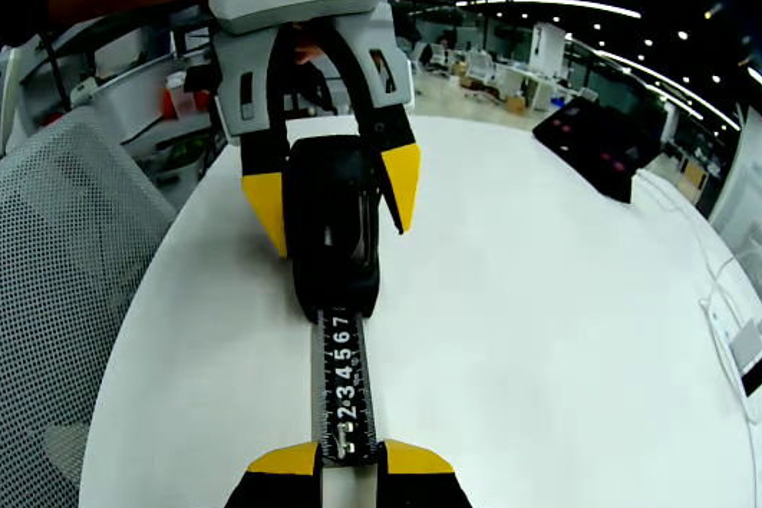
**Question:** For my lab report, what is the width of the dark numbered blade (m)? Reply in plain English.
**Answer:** About 0.021m across.

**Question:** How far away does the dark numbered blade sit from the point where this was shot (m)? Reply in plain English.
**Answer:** 0.128m.

